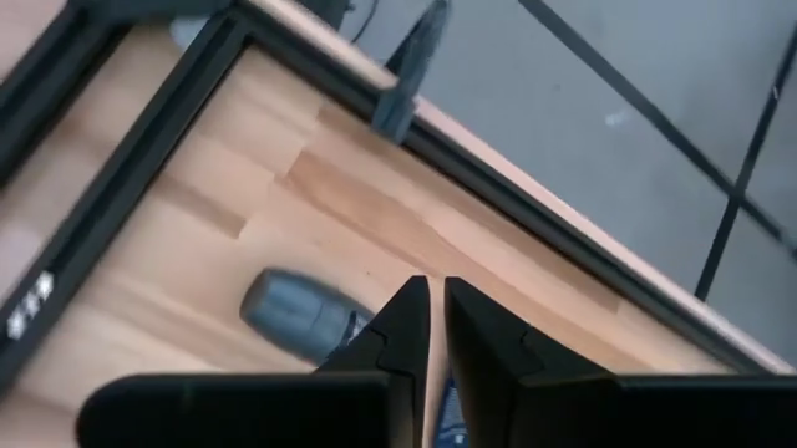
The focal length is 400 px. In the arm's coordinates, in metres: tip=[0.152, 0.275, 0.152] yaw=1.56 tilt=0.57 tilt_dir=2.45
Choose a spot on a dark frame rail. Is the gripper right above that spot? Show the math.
Dark frame rail: pixel (113, 187)
Spot straight below the gripper: (323, 278)
Error right in the image ≈ -0.114 m
Error up in the image ≈ 0.049 m
Image right, in the arm's axes = (cos(yaw), sin(yaw)) = (cos(1.56), sin(1.56)) = (0.011, 1.000)
Image up, in the arm's axes = (-sin(yaw), cos(yaw)) = (-1.000, 0.011)
Move = error right × image right + error up × image up = -0.114 × (0.011, 1.000) + 0.049 × (-1.000, 0.011) = (-0.050, -0.113) m
Goal = tip + move = (0.152, 0.275) + (-0.050, -0.113) = (0.102, 0.162) m
Distance to move = √((-0.050)² + (-0.113)²) = 0.124 m
Lined up (within 0.02 m)? 0.124 ≥ 0.02, so no
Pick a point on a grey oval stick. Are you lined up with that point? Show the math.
Grey oval stick: pixel (299, 315)
Spot straight below the gripper: (323, 278)
Error right in the image ≈ -0.021 m
Error up in the image ≈ -0.018 m
Image right, in the arm's axes = (cos(yaw), sin(yaw)) = (cos(1.56), sin(1.56)) = (0.011, 1.000)
Image up, in the arm's axes = (-sin(yaw), cos(yaw)) = (-1.000, 0.011)
Move = error right × image right + error up × image up = -0.021 × (0.011, 1.000) + (-0.018) × (-1.000, 0.011) = (0.018, -0.021) m
Goal = tip + move = (0.152, 0.275) + (0.018, -0.021) = (0.170, 0.254) m
Distance to move = √(0.018² + (-0.021)²) = 0.028 m
Lined up (within 0.02 m)? 0.028 ≥ 0.02, so no
